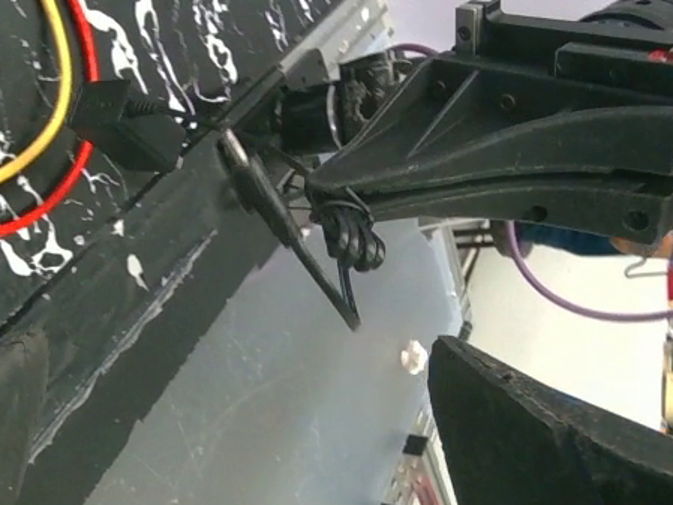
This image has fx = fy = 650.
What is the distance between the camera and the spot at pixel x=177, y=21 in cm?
47 centimetres
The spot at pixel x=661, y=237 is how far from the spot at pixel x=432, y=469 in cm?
69 centimetres
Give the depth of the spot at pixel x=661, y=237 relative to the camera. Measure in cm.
24 centimetres
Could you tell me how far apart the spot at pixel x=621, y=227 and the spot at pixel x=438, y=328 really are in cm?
73 centimetres
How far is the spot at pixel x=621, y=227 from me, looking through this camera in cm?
24 centimetres
